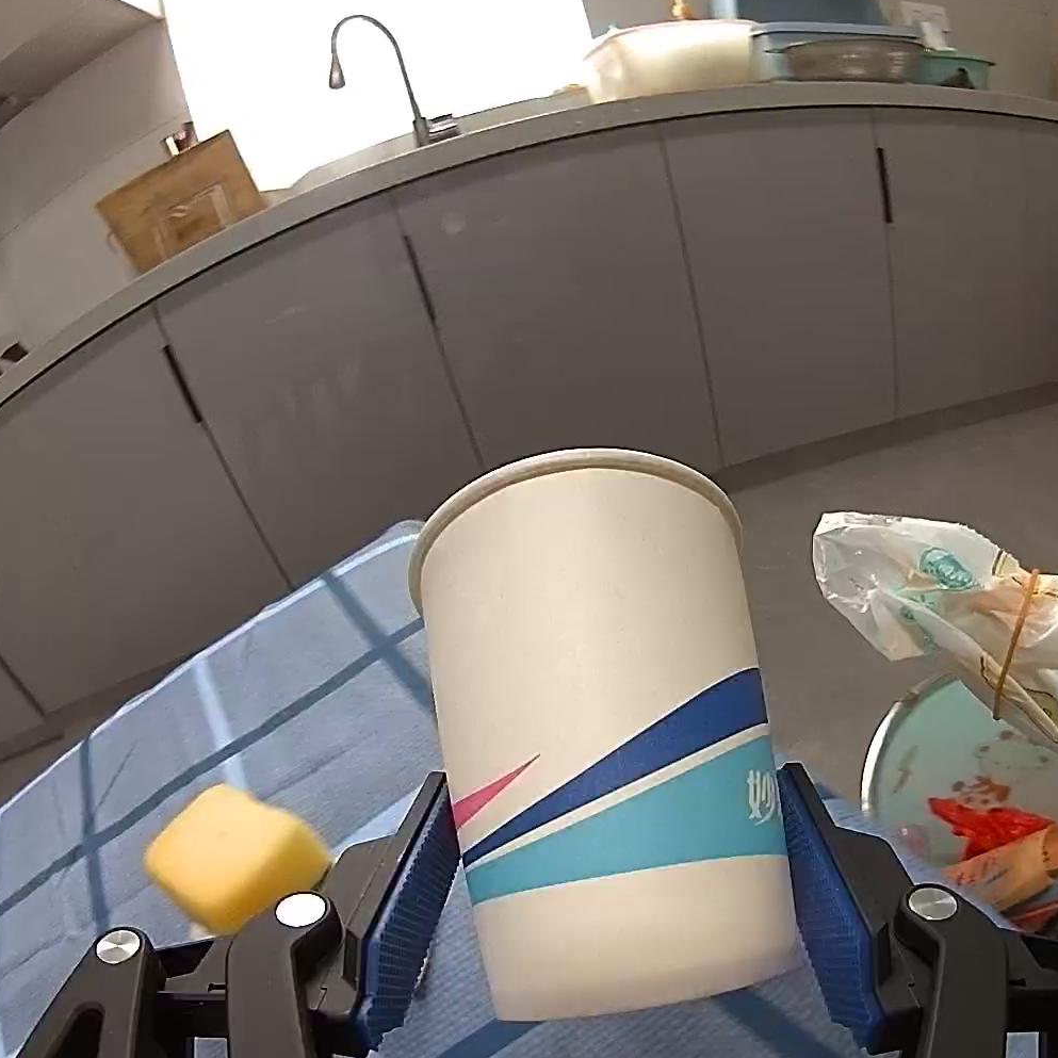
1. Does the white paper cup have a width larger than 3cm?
yes
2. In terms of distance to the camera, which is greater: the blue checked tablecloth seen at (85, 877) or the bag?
The blue checked tablecloth is further.
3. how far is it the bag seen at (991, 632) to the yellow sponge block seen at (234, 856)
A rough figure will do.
Just about 25cm.
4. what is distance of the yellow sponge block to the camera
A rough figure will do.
The depth is 19cm.
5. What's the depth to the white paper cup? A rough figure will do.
Depth: 9cm.
